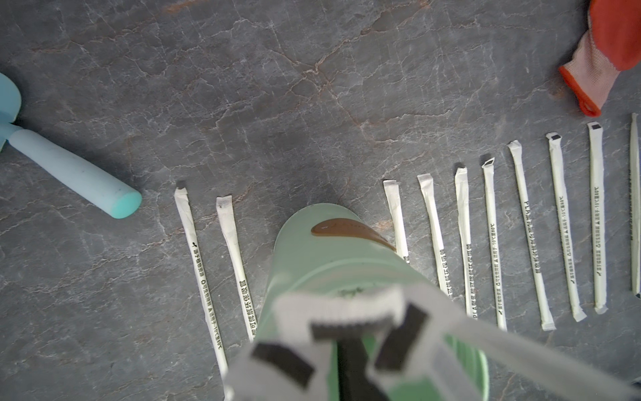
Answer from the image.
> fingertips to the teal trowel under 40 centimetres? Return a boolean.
True
